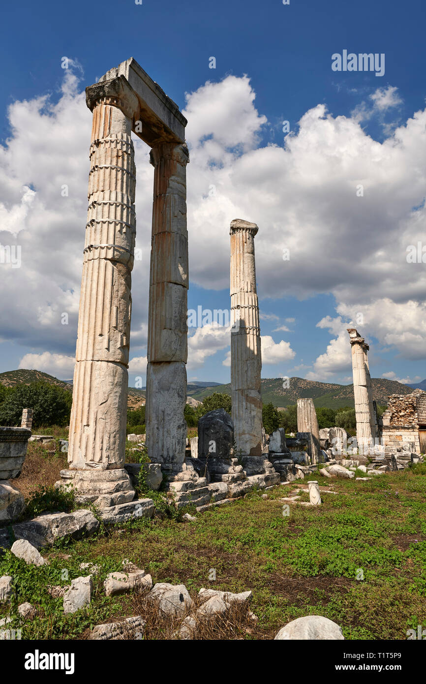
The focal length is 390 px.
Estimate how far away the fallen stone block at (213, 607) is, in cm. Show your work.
Edge pixels: (200, 617), (223, 599)
True span ≈ 24.9 cm
Span in pixels = √((223 − 200)² + (617 − 599)²) = 29 px
Distance = focal length × true span / span in pixels = 390 × 24.9 / 29 = 334.9 cm
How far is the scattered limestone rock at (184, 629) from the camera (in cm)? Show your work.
Edge pixels: (193, 616), (176, 639)
True span ≈ 21.7 cm
Span in pixels = √((193 − 176)² + (639 − 616)²) = 29 px
Distance = focal length × true span / span in pixels = 390 × 21.7 / 29 = 291.8 cm
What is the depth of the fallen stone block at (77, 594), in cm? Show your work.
Edge pixels: (75, 578), (75, 612)
True span ≈ 29.3 cm
Span in pixels = 612 − 578 = 34 px
Distance = focal length × true span / span in pixels = 390 × 29.3 / 34 = 336.1 cm
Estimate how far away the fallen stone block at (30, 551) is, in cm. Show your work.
Edge pixels: (15, 541), (42, 565)
True span ≈ 37.0 cm
Span in pixels = √((42 − 15)² + (565 − 541)²) = 36 px
Distance = focal length × true span / span in pixels = 390 × 37.0 / 36 = 400.8 cm
